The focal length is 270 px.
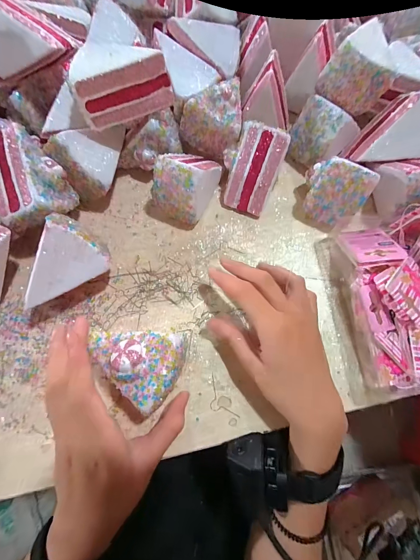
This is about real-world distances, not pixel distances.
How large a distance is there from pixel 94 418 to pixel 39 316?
0.144 meters

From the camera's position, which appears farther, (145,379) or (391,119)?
(391,119)

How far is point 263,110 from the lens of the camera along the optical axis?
290 millimetres

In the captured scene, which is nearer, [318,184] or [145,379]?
[145,379]

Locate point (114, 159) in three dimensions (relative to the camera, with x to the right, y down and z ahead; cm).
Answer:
(-10.5, -13.3, 30.1)

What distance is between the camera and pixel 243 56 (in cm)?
32.8

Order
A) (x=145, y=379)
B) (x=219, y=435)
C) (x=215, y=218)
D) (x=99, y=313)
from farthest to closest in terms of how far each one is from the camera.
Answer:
(x=215, y=218) > (x=99, y=313) > (x=219, y=435) > (x=145, y=379)

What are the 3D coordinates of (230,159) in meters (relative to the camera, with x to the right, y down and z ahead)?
(0.023, -0.134, 0.306)

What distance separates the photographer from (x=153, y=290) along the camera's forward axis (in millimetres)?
292

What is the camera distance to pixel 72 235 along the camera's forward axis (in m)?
0.240

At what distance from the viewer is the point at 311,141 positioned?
312 mm

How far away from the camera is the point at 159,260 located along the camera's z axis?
302 millimetres

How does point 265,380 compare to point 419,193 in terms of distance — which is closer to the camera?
point 265,380

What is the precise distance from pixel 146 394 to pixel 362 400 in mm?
199

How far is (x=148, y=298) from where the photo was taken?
0.289 meters

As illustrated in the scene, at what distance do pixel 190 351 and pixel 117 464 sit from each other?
108mm

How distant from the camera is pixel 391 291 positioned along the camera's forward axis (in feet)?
0.803

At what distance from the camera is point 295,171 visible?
0.343 meters

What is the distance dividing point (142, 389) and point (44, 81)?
0.346 meters

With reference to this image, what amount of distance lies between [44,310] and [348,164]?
0.338 metres

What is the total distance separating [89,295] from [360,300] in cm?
27.3

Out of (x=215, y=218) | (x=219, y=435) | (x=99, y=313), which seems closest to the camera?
(x=219, y=435)

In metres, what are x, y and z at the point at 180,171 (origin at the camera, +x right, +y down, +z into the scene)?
(-0.028, -0.105, 0.266)
